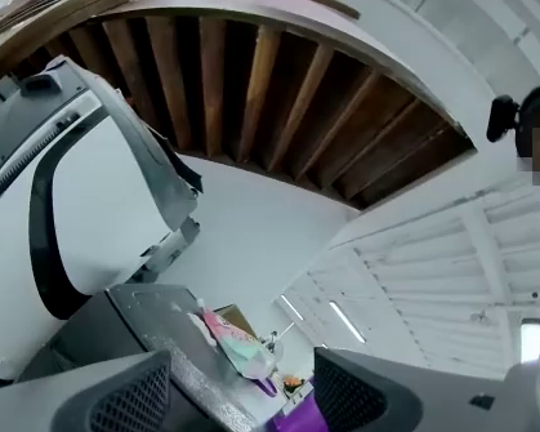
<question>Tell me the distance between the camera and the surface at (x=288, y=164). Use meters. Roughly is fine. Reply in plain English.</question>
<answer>The range from the camera to the surface at (x=288, y=164) is 1.8 m.</answer>
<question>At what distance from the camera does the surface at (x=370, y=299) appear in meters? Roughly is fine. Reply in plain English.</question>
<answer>The surface at (x=370, y=299) is at a depth of 2.8 m.</answer>
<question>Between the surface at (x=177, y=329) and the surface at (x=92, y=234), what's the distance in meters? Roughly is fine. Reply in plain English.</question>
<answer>Going straight from the surface at (x=177, y=329) to the surface at (x=92, y=234) covers 0.3 m.</answer>
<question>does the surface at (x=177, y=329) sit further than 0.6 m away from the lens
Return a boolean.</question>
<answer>false</answer>
